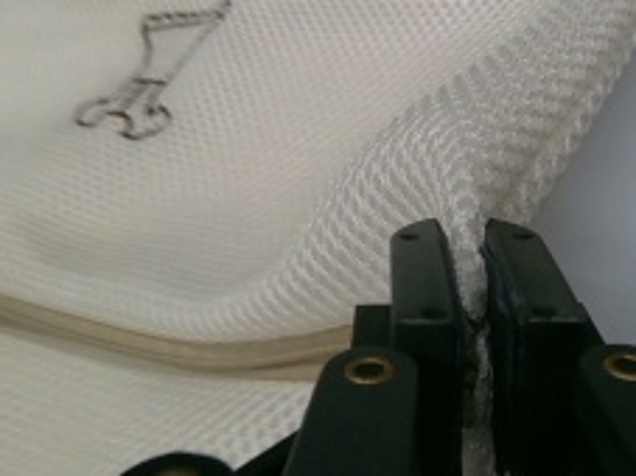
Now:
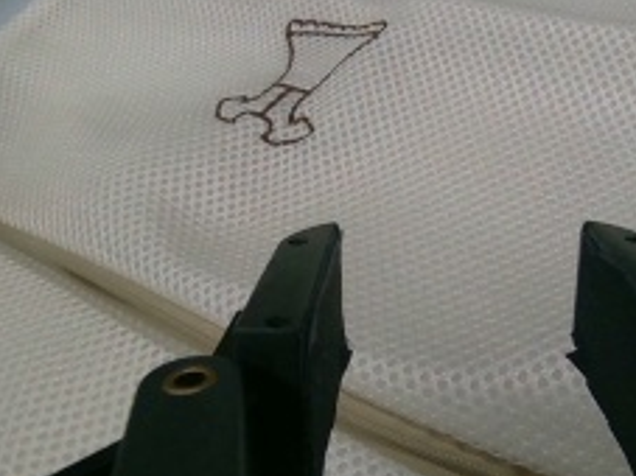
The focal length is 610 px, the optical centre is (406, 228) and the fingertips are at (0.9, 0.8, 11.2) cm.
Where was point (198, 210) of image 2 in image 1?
[67, 216]
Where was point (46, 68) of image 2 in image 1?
out of view
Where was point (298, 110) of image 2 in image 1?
[156, 102]
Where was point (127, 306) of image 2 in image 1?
[7, 322]
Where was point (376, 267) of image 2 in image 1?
[235, 234]
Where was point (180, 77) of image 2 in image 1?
[42, 90]
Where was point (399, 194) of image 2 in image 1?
[255, 163]
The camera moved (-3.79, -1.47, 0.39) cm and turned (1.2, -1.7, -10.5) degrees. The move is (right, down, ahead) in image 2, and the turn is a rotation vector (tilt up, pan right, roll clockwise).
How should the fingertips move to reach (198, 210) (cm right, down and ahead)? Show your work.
Match in image 1: (67, 216)
Lens distortion: small
With the camera's turn undone = (67, 216) rotated by (-1.2, 1.7, 10.5) degrees = (97, 170)
Disparity in x = 97 - 198 = -101 px
Pixels from centre = 97 - 406 = -309 px
Depth = (focal length · move right - pixels from centre · move ahead) / disparity = (610 · (-3.79) - (-309) · 0.39) / (-101) = (-2311.9 - (-120.51)) / (-101) = -2191.39 / (-101) = 21.7 cm
Right of the camera = (x - centre x) · depth / focal length = (198 - 406) · 21.7 / 610 = -7.4 cm
Down from the camera = (y - centre y) · depth / focal length = (210 - 228) · 21.7 / 610 = -0.6 cm
Offset = (right, down, depth) - fingertips = (-7.4, -0.6, 21.7) - (0.9, 0.8, 11.2) = (-8.3, -1.4, 10.5) cm
Between the fingers? no
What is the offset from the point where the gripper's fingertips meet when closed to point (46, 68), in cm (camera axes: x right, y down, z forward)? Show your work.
Match in image 1: out of view, so can't triangulate
Depth by eye ≈ 29.1 cm
Right of the camera ≈ -17.4 cm
Down from the camera ≈ -7.7 cm
Offset = (right, down, depth) - fingertips = (-17.4, -7.7, 29.1) - (0.9, 0.8, 11.2) = (-18.3, -8.5, 17.9) cm
Between the fingers? no
